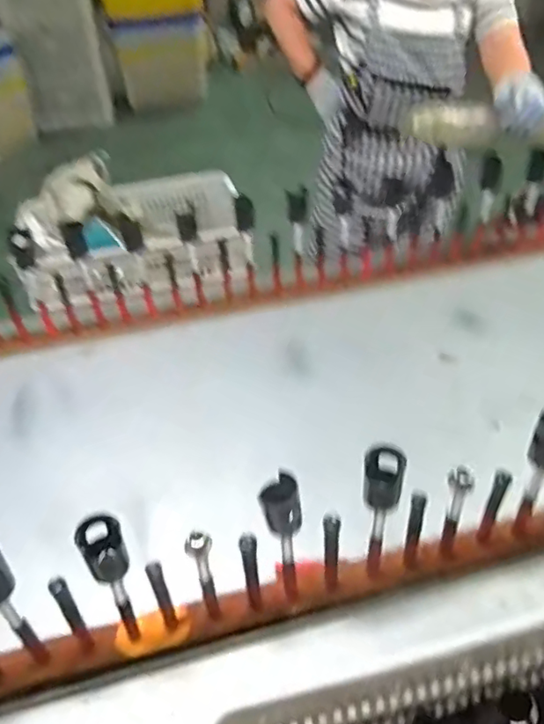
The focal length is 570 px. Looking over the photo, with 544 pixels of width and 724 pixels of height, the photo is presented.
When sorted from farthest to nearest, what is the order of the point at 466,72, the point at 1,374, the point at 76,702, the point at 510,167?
the point at 466,72
the point at 510,167
the point at 1,374
the point at 76,702

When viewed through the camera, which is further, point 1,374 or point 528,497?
point 1,374

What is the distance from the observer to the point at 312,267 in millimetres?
1249

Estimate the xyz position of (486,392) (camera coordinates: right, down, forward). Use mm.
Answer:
(377, 54, 1003)

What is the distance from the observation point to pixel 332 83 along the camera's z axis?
4.924 feet

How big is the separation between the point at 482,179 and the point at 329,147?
0.491 meters

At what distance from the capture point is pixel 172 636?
68.4 cm

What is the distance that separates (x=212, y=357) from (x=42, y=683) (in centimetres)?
59.1

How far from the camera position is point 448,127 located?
1.098 m

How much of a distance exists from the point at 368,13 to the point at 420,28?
0.127m

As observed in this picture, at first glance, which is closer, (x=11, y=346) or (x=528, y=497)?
(x=528, y=497)

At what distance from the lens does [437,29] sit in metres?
1.344

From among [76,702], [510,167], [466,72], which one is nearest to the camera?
[76,702]

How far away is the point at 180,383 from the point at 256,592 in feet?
1.571

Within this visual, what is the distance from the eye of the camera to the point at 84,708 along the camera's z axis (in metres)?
0.650

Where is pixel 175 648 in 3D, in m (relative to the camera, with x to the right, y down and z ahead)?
(-0.117, 0.347, 0.683)

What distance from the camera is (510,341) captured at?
3.398 feet

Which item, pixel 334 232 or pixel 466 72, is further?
pixel 466 72

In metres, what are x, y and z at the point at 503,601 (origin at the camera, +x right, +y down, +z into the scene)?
(0.294, 0.305, 0.725)

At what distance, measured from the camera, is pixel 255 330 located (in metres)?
1.086

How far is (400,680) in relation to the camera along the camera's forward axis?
621 millimetres

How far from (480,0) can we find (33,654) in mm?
1560

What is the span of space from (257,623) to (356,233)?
0.881 m
